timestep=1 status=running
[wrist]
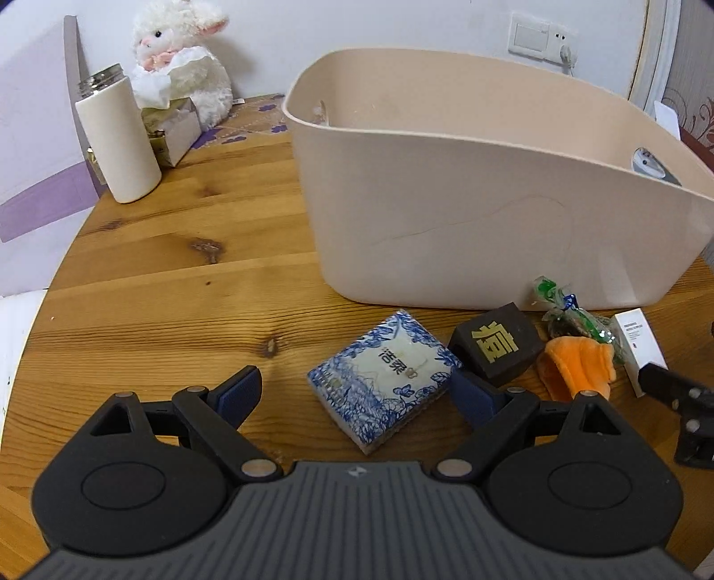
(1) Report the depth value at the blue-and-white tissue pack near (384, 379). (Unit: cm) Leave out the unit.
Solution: 15.1
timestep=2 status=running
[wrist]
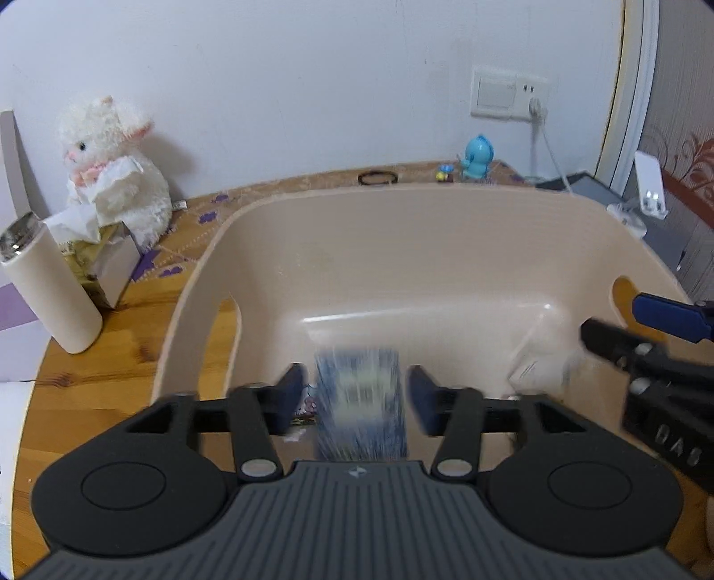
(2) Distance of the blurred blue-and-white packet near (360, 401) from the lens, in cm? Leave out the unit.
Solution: 13.3
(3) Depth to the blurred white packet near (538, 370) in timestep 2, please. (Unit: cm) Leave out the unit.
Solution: 24.0
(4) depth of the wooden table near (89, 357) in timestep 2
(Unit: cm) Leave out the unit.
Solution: 26.6
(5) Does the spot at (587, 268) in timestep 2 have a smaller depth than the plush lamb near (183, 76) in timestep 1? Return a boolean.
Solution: true
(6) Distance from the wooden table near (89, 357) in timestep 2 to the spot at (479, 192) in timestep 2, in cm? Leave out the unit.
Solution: 40.4
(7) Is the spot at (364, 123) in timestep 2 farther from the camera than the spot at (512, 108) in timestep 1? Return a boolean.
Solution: true
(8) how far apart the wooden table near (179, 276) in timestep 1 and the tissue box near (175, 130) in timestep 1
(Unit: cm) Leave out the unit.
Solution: 22.8
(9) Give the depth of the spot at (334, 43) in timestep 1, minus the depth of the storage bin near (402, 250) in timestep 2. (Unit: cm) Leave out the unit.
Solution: 19.1
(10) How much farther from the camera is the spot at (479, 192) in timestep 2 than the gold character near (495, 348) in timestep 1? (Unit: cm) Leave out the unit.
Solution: 7.5
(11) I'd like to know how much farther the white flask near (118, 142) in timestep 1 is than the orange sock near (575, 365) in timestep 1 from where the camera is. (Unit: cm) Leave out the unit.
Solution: 12.3
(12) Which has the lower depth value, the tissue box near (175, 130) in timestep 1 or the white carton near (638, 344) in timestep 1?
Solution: white carton
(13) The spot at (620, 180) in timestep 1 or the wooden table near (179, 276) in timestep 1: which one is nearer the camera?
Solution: spot at (620, 180) in timestep 1
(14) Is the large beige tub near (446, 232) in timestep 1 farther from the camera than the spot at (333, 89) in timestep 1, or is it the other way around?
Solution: spot at (333, 89) in timestep 1
